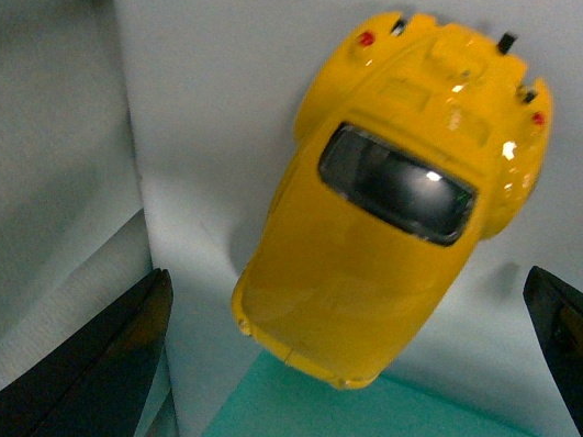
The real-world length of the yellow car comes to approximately 8.2 centimeters.
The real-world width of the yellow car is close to 3.6 centimeters.
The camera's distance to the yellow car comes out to 7.3 centimeters.
